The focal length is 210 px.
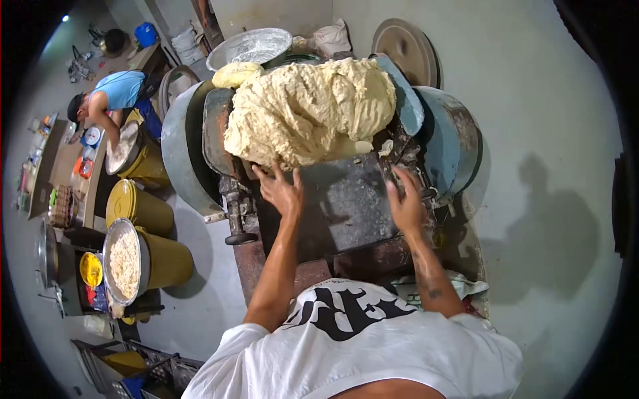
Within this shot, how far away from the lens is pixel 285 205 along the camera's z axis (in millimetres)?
493

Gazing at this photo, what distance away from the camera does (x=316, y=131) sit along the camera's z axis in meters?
0.511

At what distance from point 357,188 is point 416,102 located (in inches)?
24.34

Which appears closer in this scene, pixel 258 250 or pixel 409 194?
pixel 409 194

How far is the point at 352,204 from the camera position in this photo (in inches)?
41.98

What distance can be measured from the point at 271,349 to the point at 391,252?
58.5cm

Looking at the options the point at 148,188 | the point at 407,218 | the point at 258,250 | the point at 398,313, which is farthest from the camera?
the point at 148,188

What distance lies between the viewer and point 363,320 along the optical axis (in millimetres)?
250

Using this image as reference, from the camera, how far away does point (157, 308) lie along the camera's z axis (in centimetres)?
141.2

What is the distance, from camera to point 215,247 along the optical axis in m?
1.444

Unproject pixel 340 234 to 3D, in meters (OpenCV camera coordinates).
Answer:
(0.124, 0.151, 1.048)

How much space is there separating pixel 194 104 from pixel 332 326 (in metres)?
0.741

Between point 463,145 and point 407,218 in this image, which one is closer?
point 407,218

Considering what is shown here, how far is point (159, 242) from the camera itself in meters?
1.069

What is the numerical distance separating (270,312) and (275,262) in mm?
112

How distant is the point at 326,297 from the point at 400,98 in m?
0.592

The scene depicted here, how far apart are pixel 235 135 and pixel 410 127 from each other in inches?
19.06

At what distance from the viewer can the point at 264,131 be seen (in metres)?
0.437

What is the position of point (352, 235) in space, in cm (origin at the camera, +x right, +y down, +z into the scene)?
(18.8, 15.5, 104.6)

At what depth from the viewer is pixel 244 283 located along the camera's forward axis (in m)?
0.640

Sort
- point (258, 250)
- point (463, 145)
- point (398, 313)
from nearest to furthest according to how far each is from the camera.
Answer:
point (398, 313) < point (463, 145) < point (258, 250)

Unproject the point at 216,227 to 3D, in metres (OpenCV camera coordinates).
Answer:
(-0.784, 0.173, 1.456)

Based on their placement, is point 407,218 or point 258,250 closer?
point 407,218
